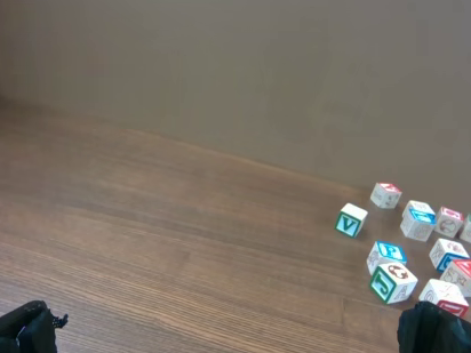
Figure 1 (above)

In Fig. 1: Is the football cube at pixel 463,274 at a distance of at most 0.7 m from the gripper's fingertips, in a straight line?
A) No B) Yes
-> B)
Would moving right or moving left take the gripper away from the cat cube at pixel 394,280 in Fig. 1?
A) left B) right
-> A)
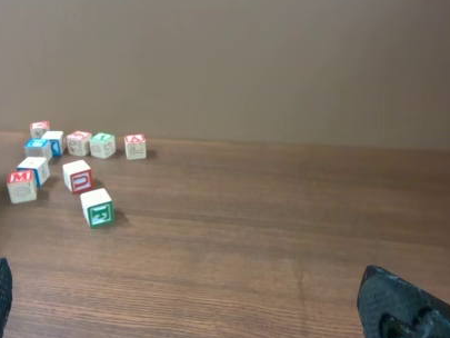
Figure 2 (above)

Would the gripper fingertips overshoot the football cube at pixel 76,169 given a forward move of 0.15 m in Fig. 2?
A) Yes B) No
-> B)
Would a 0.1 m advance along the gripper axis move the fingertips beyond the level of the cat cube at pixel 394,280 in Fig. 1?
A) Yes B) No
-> B)
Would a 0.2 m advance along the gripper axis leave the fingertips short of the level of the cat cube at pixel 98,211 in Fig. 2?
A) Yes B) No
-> A)
